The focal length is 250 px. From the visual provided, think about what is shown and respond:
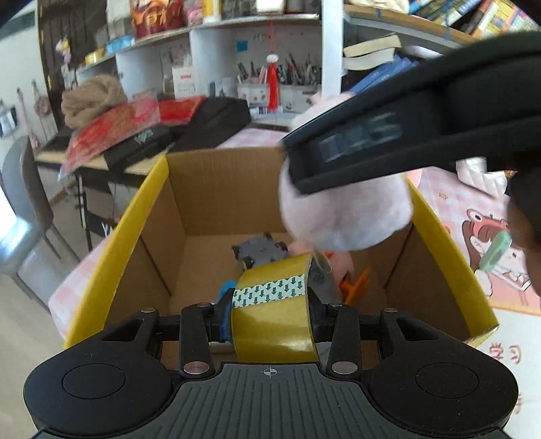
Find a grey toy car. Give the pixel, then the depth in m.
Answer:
(260, 252), 0.229 m

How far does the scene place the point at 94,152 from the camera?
1.669 feet

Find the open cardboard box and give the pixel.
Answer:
[216, 199]

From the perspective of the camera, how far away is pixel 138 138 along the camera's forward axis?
0.459 m

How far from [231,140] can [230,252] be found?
1.158 feet

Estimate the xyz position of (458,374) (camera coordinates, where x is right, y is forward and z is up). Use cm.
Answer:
(5.1, 4.6, -3.8)

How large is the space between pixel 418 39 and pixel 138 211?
0.671 m

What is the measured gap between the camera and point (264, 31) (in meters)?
0.652

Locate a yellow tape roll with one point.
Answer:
(274, 314)

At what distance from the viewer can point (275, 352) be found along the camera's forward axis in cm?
10.1

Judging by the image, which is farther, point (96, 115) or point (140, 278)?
point (96, 115)

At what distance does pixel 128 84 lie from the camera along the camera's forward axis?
0.745 m

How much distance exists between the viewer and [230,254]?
0.291 meters

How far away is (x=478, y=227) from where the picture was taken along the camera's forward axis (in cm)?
31.9

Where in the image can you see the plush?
(344, 216)

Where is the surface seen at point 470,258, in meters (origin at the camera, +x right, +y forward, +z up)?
(0.278, 0.272, -0.035)

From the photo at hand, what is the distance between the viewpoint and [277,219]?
297 mm

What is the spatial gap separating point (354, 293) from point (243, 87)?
72.6 cm

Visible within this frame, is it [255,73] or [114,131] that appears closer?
[114,131]

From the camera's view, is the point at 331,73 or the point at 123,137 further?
the point at 123,137

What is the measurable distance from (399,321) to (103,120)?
902 mm
